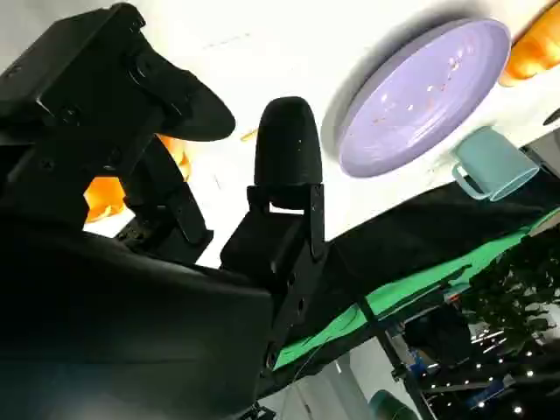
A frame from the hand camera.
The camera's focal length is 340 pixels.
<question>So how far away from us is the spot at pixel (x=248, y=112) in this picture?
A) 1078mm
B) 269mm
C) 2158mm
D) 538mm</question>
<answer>B</answer>
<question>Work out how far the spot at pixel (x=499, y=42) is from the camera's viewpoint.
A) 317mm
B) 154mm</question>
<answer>A</answer>
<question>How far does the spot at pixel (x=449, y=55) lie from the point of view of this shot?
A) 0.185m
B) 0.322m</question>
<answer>B</answer>
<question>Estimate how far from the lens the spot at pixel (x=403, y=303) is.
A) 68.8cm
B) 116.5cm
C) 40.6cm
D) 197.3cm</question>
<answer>B</answer>
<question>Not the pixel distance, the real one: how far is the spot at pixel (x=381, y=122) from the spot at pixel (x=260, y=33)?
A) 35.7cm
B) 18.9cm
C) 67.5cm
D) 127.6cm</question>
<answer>B</answer>
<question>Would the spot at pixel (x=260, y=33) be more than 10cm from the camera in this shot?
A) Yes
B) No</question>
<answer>A</answer>
